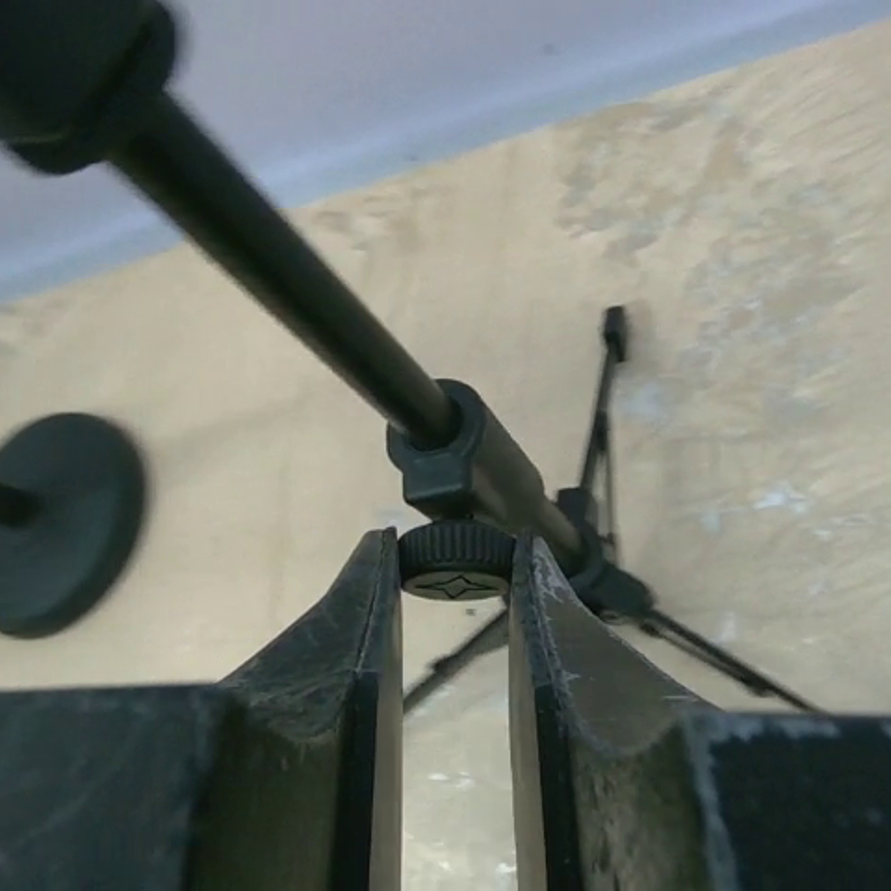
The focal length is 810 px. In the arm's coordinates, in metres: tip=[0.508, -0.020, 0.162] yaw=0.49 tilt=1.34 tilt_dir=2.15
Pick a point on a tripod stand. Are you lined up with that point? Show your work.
Tripod stand: at (617, 598)
Where the gripper would land if lowered vertically: (455, 599)
Gap right in the image ≈ 0.015 m
Gap up in the image ≈ 0.025 m
Image right, in the arm's axes = (cos(yaw), sin(yaw)) = (cos(0.49), sin(0.49)) = (0.882, 0.471)
Image up, in the arm's axes = (-sin(yaw), cos(yaw)) = (-0.471, 0.882)
Move = gap right · image right + gap up · image up = 0.015 · (0.882, 0.471) + 0.025 · (-0.471, 0.882) = (0.001, 0.029) m
Goal = tip + move = (0.508, -0.020) + (0.001, 0.029) = (0.509, 0.009) m
Distance to move = √(0.001² + 0.029²) = 0.029 m
Lined up (within 0.02 m)? 0.029 ≥ 0.02, so no
